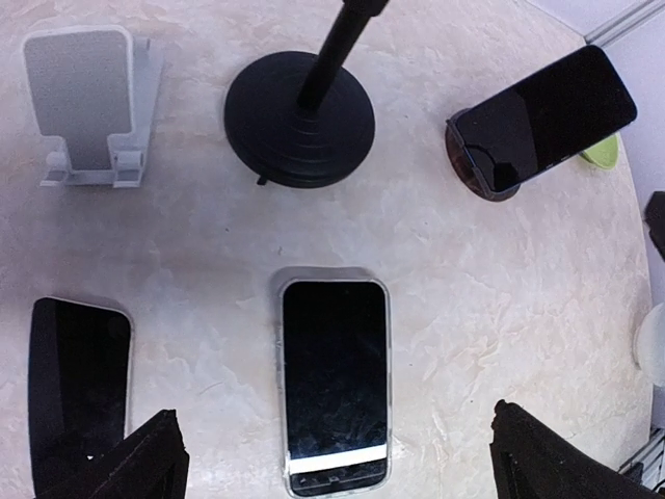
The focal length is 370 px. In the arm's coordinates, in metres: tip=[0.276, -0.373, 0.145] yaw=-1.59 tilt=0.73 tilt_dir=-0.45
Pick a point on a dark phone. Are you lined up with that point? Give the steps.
Dark phone: at (79, 342)
Spot straight below the gripper: (262, 372)
Offset right in the image ~ -0.115 m
Offset up in the image ~ 0.016 m
Image right, in the arm's axes = (cos(yaw), sin(yaw)) = (cos(-1.59), sin(-1.59)) = (-0.019, -1.000)
Image up, in the arm's axes = (-sin(yaw), cos(yaw)) = (1.000, -0.019)
Move = offset right * image right + offset up * image up = -0.115 * (-0.019, -1.000) + 0.016 * (1.000, -0.019) = (0.018, 0.115) m
Target = tip + move = (0.276, -0.373) + (0.018, 0.115) = (0.294, -0.258) m
Distance to move = sqrt(0.018**2 + 0.115**2) = 0.116 m
Lined up (within 0.02 m)? 0.116 >= 0.02, so no
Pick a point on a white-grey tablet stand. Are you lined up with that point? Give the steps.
White-grey tablet stand: at (94, 75)
Spot straight below the gripper: (262, 372)
Offset right in the image ~ -0.106 m
Offset up in the image ~ 0.149 m
Image right, in the arm's axes = (cos(yaw), sin(yaw)) = (cos(-1.59), sin(-1.59)) = (-0.019, -1.000)
Image up, in the arm's axes = (-sin(yaw), cos(yaw)) = (1.000, -0.019)
Move = offset right * image right + offset up * image up = -0.106 * (-0.019, -1.000) + 0.149 * (1.000, -0.019) = (0.151, 0.103) m
Target = tip + move = (0.276, -0.373) + (0.151, 0.103) = (0.427, -0.270) m
Distance to move = sqrt(0.151**2 + 0.103**2) = 0.183 m
Lined up (within 0.02 m)? 0.183 >= 0.02, so no
